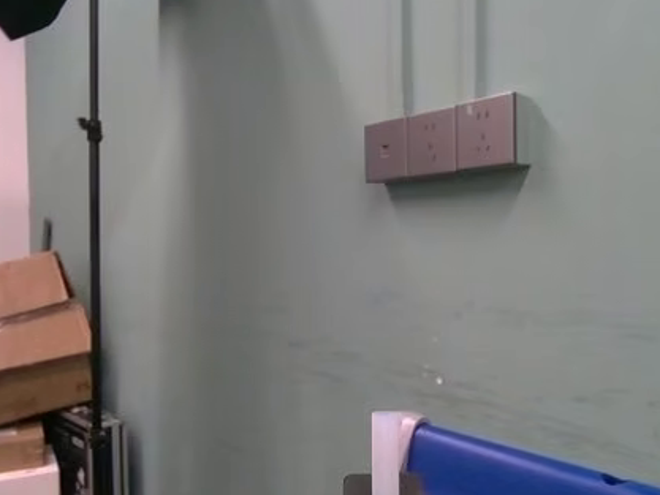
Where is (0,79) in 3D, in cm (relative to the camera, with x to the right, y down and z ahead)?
(-124.5, -63.4, 239.4)

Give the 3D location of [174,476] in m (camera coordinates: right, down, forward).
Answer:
(-0.382, 0.566, 1.519)

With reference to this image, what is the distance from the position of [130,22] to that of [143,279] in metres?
0.670

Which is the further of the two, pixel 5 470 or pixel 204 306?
pixel 5 470

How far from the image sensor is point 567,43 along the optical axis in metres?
0.723

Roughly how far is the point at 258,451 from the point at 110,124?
104.1cm

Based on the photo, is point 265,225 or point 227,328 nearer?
point 265,225

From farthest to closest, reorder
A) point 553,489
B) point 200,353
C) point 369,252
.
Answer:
point 200,353
point 369,252
point 553,489

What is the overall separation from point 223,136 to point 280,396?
0.544 m

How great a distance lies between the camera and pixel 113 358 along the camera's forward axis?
1806mm

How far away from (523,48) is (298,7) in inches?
19.03

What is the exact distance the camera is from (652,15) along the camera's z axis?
65.0 centimetres

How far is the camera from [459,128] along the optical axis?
2.604 ft

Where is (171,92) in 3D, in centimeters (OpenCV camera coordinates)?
(-37.2, -36.4, 148.7)

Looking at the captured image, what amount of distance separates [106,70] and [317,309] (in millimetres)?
1105

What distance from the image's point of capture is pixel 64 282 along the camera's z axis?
70.88 inches

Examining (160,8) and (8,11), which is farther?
(160,8)

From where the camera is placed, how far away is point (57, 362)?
1725 mm

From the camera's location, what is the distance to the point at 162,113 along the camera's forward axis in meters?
1.526

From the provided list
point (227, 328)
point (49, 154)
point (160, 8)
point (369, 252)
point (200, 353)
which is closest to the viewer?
point (369, 252)

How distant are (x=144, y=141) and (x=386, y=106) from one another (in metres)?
0.860

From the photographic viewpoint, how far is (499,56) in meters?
0.795

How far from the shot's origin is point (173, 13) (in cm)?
147.2
